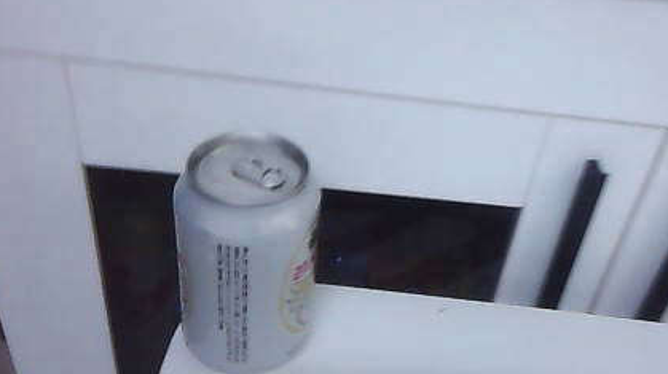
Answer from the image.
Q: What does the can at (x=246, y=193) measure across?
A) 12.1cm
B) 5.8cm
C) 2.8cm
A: B
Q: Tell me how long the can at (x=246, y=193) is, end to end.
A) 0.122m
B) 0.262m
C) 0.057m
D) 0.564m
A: A
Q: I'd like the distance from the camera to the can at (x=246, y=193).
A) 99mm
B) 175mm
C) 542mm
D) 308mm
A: D
